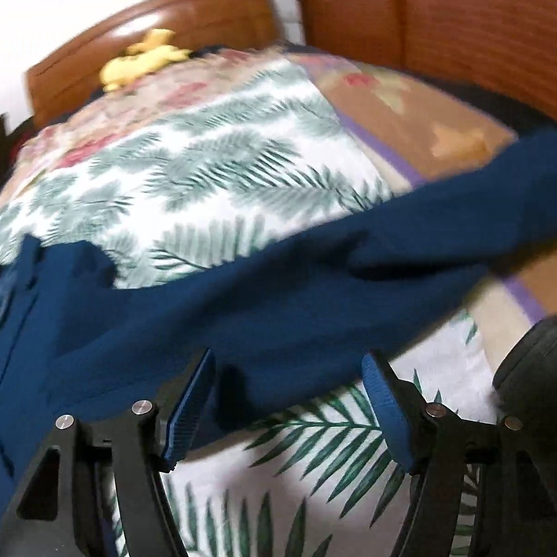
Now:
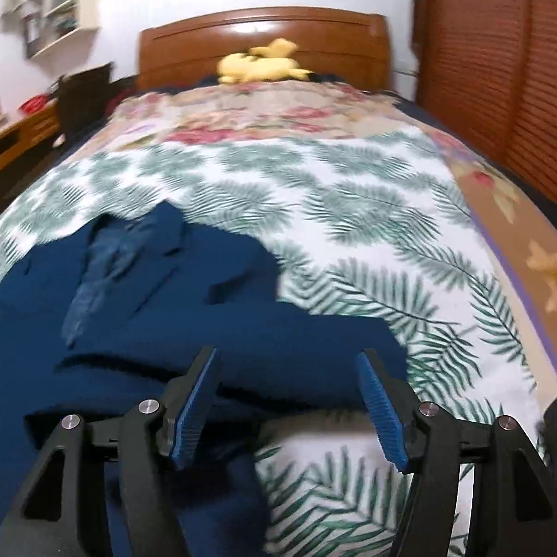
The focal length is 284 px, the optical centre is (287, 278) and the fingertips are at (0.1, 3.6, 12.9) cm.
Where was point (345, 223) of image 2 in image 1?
[181, 186]
